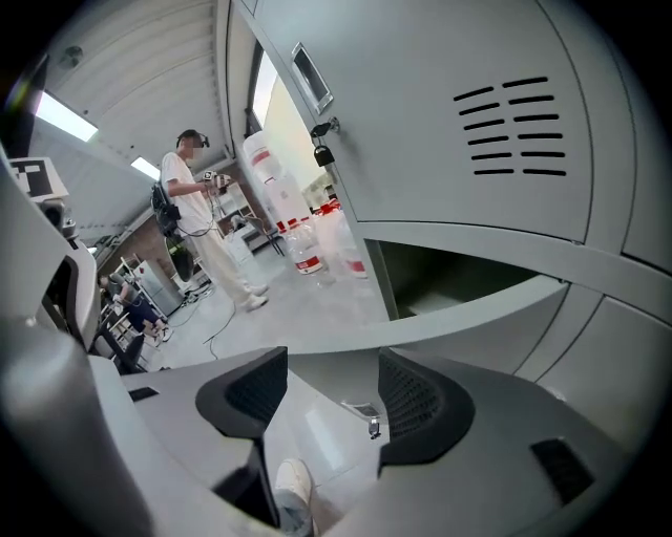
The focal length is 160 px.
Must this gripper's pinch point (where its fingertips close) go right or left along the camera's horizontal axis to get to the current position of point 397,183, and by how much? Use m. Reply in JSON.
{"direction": "right", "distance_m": 0.074}

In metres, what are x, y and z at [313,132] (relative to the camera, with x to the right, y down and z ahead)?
(-0.025, -0.167, 0.157)

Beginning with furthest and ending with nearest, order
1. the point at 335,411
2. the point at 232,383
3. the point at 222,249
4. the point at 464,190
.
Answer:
the point at 222,249, the point at 335,411, the point at 464,190, the point at 232,383

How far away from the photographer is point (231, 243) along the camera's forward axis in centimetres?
315.2

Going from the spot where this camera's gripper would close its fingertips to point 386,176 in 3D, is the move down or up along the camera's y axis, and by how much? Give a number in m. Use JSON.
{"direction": "up", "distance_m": 0.156}

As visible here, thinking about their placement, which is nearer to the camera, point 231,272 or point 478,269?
point 478,269

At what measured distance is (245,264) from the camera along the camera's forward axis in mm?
3127

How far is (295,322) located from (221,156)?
4.41 meters

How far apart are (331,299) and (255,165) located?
125.0cm

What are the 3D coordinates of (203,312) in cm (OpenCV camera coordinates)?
(-186.2, 60.0, 184.4)

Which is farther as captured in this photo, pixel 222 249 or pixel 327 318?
pixel 222 249

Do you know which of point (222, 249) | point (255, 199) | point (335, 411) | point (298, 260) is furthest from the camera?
point (255, 199)

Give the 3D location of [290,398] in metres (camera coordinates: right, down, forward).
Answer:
(-0.178, 0.521, 0.529)

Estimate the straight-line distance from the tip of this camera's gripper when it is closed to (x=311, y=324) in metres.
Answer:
0.81

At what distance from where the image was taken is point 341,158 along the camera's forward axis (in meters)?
0.19

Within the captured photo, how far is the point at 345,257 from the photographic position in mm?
809

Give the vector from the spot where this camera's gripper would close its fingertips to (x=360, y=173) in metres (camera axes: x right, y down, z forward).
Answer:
(0.041, -0.176, 0.077)

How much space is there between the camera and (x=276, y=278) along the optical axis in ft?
5.59

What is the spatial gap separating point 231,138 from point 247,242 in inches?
93.51

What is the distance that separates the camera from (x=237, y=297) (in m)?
1.28

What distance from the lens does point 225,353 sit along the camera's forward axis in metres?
0.91

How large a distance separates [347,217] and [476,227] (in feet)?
0.64

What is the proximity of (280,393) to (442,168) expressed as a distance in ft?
0.66

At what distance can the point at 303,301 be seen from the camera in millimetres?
1106

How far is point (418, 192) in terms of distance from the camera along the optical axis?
5.40 inches

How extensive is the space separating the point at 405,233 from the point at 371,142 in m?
0.11

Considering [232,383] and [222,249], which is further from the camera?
[222,249]
